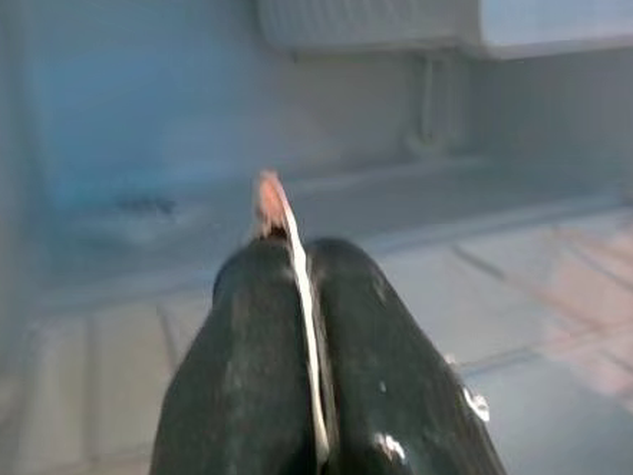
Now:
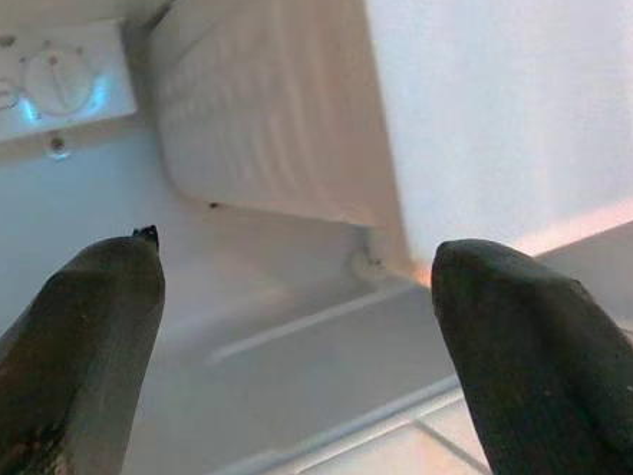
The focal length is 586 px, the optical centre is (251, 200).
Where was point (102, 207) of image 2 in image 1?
[196, 43]
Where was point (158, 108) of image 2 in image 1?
out of view
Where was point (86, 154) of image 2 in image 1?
out of view
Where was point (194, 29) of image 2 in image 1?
out of view
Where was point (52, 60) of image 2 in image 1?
out of view
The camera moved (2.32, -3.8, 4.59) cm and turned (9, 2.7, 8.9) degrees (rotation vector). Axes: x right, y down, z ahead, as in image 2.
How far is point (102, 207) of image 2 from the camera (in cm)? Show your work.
Match in image 1: (196, 43)
Lens distortion: small
With the camera's turn undone = (196, 43) rotated by (-9, -2.7, -8.9) degrees = (154, 150)
Parallax in y = 150 - 207 = -57 px
Pixels from centre = 150 - 200 = -50 px
Depth = (focal length * move down - pixels from centre * move ahead) / parallax = (586 * (-3.8) - (-50) * 4.59) / (-57) = (-2226.8 - (-229.5)) / (-57) = -1997.3 / (-57) = 35.0 cm
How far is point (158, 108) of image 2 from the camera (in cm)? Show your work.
Match in image 1: out of view, so can't triangulate
Depth ~ 33.4 cm
